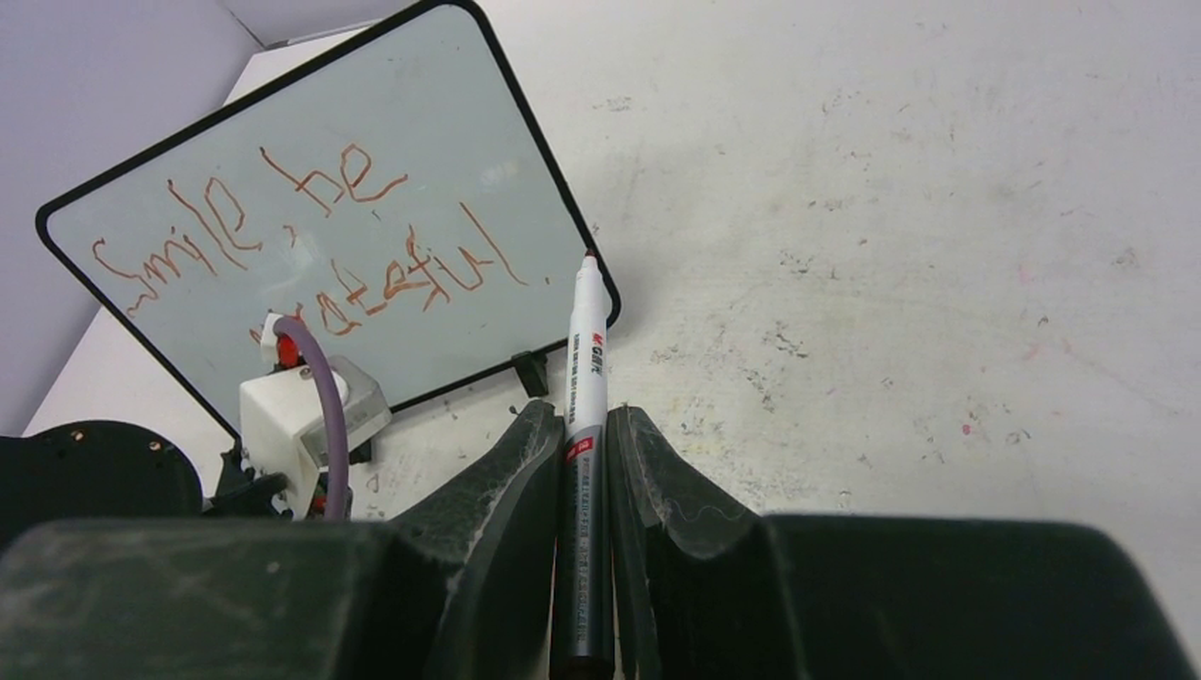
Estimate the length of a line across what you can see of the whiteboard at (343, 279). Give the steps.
Real span ~ 20.8 cm
Edge pixels: (246, 96), (409, 402)
Span in pixels = sqrt((409 - 246)**2 + (402 - 96)**2) = 347 px
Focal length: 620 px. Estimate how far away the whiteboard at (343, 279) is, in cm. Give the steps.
Distance from the camera = focal length * real span / span in pixels = 620 * 20.8 / 347 = 37.2 cm
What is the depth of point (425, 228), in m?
0.362
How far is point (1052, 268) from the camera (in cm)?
33.7
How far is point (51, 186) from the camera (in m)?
0.662
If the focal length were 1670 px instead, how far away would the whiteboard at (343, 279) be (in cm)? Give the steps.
Distance from the camera = focal length * real span / span in pixels = 1670 * 20.8 / 347 = 100.1 cm
